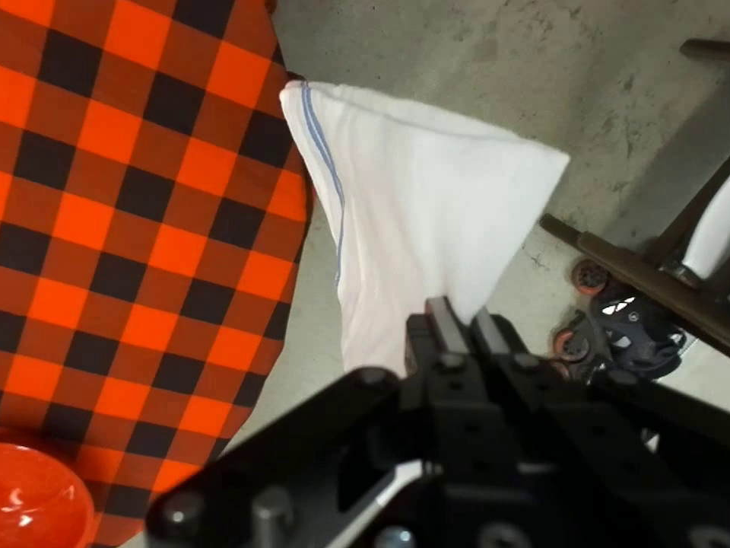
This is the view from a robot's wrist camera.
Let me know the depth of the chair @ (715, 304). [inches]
About 36.9 in
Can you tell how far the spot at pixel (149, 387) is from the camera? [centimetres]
About 53.0 cm
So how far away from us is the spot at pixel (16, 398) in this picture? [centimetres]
About 51.0 cm
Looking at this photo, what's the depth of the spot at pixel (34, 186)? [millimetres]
About 447 mm
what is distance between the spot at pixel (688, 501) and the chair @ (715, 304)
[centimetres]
About 101.1 cm
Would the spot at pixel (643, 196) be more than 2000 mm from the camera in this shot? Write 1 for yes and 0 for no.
0
